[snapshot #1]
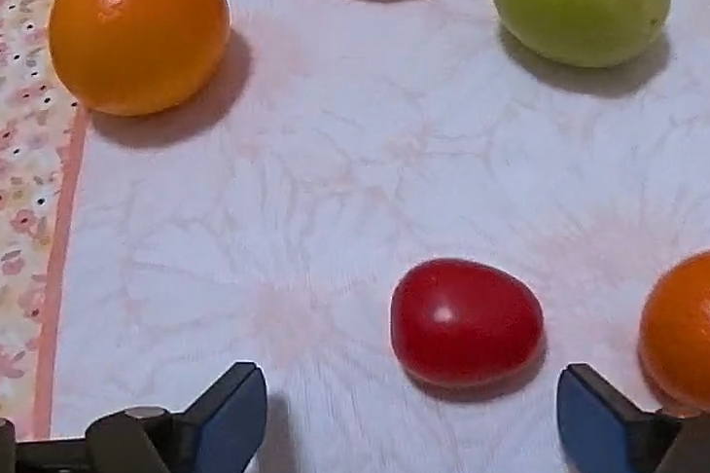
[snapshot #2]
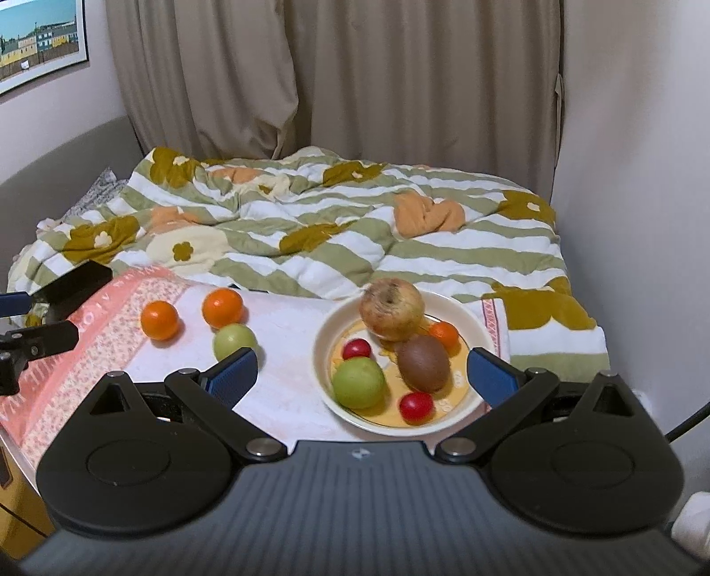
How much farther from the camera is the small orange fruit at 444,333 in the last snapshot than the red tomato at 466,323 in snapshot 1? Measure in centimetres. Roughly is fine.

20 cm.

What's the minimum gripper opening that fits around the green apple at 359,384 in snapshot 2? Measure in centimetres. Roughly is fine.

5 cm.

